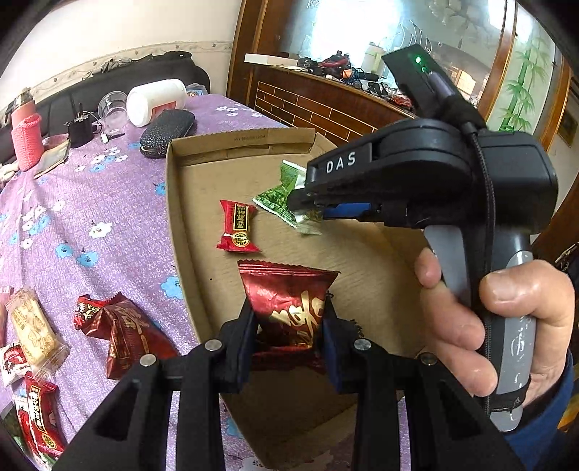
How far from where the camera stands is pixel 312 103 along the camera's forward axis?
0.843 metres

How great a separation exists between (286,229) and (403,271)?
123 millimetres

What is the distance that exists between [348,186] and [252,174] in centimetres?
18.4

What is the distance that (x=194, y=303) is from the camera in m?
0.121

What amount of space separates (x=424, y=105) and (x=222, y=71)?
1.832 m

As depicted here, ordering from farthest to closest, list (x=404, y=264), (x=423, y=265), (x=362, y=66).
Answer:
(x=362, y=66)
(x=404, y=264)
(x=423, y=265)

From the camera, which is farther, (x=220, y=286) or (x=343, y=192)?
(x=220, y=286)

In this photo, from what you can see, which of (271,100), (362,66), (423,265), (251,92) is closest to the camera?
(423,265)

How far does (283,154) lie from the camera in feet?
0.981

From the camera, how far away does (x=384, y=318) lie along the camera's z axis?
0.161 m

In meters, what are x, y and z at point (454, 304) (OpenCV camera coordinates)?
(0.078, 0.028, 0.080)

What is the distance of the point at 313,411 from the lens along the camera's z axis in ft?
0.363

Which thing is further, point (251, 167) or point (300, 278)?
point (251, 167)

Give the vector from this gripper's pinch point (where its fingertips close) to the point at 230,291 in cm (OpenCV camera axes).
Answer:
(-4.1, 0.0, 2.5)

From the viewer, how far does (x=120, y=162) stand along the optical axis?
0.235 meters

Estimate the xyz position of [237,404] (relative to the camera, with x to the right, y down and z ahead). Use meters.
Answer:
(-0.030, 0.097, 0.106)

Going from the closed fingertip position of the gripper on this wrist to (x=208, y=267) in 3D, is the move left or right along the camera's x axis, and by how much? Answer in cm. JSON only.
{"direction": "left", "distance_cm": 6.1}

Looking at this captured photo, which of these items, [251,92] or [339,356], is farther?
[251,92]

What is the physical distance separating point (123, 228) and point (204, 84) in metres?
1.459

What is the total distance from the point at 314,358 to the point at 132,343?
0.098 m

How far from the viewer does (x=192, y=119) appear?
311 mm

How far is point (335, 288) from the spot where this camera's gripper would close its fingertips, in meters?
0.056

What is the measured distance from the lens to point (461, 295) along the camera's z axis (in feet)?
0.259

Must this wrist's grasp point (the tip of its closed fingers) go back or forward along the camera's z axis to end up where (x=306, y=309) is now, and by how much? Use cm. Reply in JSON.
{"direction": "back", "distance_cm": 2.8}

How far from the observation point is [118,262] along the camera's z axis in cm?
14.7

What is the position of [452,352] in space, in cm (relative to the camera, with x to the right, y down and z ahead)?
(7.9, 5.3, 7.6)

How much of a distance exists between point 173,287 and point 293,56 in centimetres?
147.4
